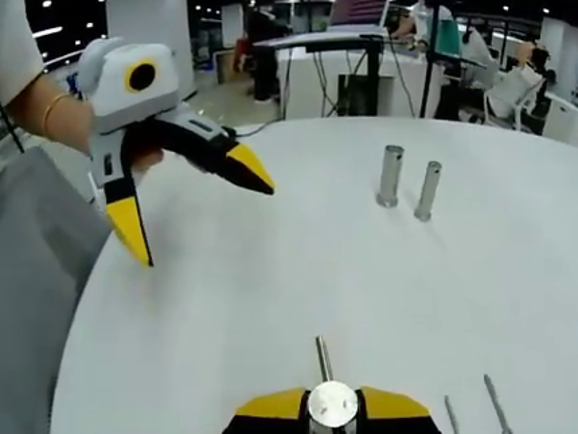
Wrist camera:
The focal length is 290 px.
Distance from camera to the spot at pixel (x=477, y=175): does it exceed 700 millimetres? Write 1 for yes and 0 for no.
0
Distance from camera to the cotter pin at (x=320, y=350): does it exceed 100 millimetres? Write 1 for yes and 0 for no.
1
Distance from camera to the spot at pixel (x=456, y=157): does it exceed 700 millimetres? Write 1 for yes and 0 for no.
0
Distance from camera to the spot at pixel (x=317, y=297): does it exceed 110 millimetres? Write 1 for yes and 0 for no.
1
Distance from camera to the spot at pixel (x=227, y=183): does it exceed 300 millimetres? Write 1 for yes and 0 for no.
1
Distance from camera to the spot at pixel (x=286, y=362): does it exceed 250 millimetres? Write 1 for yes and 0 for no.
0
